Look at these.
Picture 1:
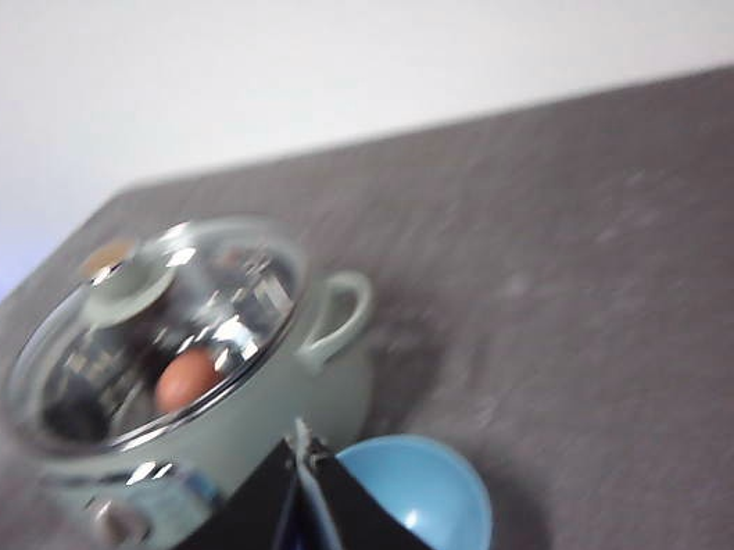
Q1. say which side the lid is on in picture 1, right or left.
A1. left

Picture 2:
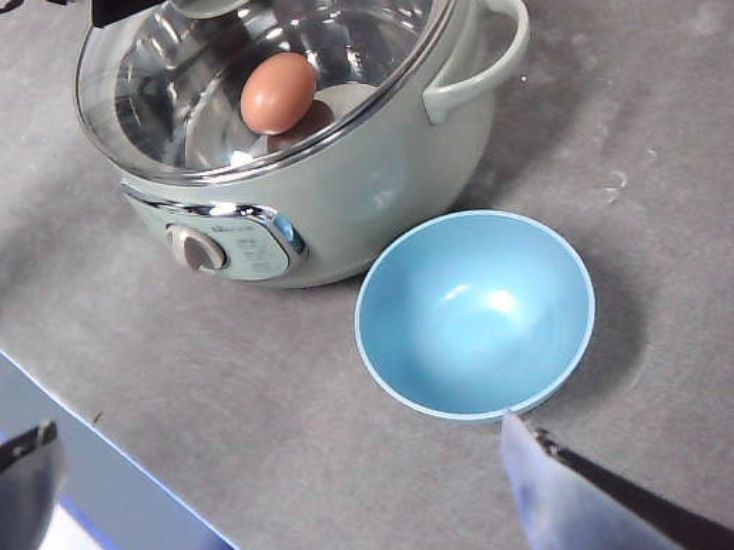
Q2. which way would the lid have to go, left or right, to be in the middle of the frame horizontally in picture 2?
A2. right

